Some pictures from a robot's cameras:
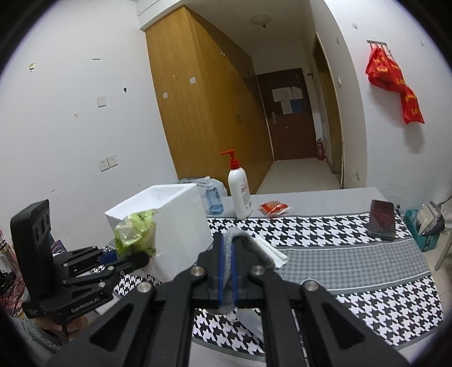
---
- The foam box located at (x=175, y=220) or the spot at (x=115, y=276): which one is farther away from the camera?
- the foam box located at (x=175, y=220)
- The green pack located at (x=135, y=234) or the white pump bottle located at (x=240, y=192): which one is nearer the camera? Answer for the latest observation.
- the green pack
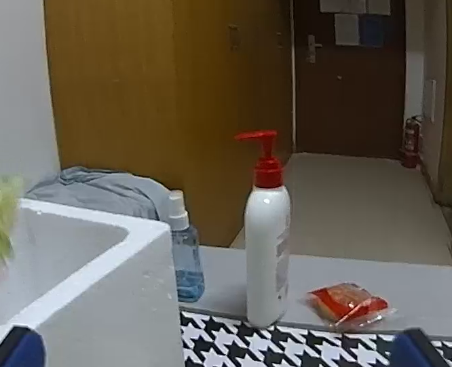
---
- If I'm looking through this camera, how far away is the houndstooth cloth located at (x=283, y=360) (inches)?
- 14.5 inches
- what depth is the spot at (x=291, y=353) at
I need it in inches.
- 14.8 inches
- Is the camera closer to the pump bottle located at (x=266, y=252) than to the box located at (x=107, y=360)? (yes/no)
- no
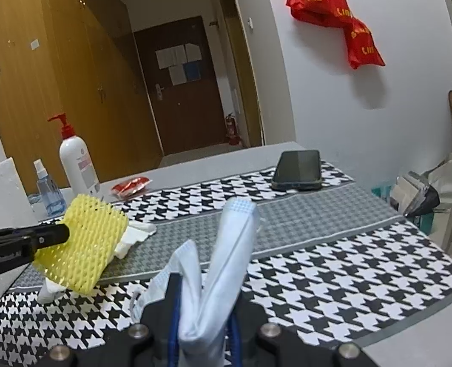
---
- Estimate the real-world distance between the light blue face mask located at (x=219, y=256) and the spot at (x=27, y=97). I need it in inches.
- 70.3 inches
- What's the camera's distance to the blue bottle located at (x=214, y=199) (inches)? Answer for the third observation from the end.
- 22.2 inches
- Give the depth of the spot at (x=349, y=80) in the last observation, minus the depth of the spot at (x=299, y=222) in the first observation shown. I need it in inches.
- 34.0 inches
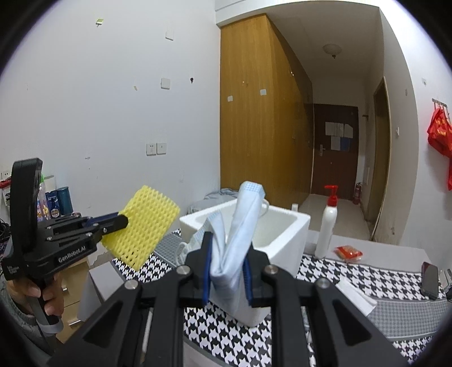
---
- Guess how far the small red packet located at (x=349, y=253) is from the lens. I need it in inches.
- 14.6 inches
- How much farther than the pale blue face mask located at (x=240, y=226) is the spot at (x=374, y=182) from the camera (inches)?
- 73.4 inches
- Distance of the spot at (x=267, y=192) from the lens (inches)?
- 62.7 inches
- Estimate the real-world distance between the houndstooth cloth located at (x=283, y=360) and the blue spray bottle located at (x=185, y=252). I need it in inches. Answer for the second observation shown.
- 6.5 inches
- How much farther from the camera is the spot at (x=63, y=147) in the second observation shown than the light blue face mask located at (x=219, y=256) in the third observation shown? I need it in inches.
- 63.7 inches
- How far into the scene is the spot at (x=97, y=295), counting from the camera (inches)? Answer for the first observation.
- 3.9 inches
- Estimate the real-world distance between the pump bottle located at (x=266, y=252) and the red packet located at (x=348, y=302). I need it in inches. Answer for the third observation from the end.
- 4.4 inches
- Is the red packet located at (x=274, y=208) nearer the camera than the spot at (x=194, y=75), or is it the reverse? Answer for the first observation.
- the red packet located at (x=274, y=208)
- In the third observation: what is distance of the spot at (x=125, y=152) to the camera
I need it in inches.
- 91.9 inches
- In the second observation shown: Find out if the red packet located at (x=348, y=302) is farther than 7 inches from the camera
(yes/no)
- yes
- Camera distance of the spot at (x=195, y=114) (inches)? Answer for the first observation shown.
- 59.7 inches
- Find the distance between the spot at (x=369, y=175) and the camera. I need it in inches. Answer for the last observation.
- 89.6 inches
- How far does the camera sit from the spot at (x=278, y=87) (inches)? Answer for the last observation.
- 55.4 inches
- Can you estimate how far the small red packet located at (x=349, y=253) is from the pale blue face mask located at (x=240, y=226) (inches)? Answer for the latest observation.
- 18.0 inches
